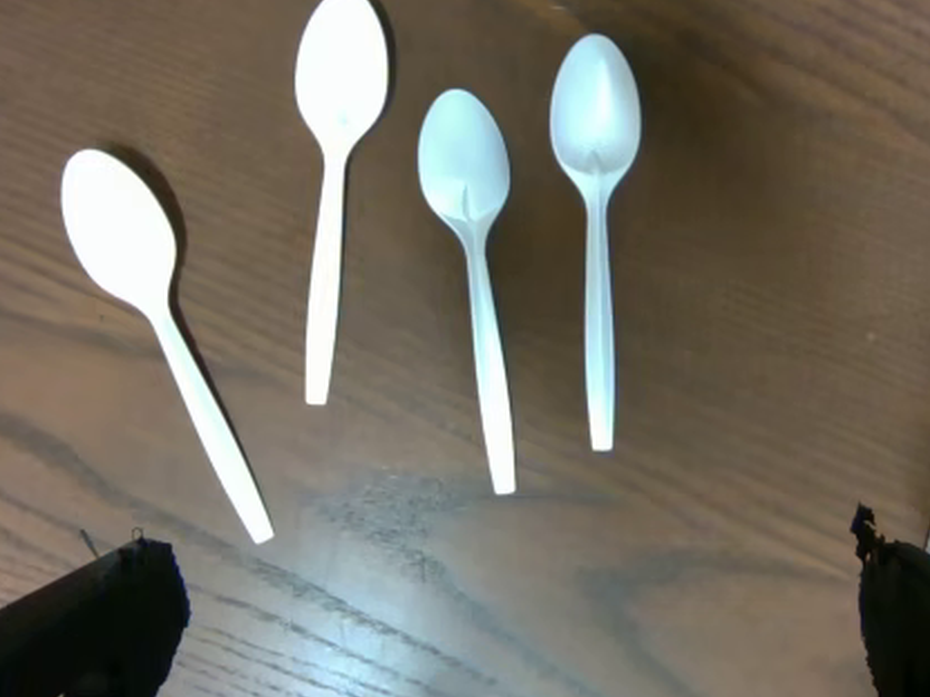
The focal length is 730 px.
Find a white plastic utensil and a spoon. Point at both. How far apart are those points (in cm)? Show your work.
White plastic utensil: at (340, 74), depth: about 29.8 cm
Spoon: at (593, 90), depth: about 29.8 cm
Offset across the image: about 10.4 cm
Depth offset = 29.8 - 29.8 = 0.0 cm
Distance = sqrt(offset across the image^2 + depth offset^2) = sqrt(10.4^2 + 0.0^2) = 10.4 cm
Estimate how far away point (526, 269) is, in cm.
30.0
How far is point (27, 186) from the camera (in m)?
0.295
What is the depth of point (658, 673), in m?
0.287
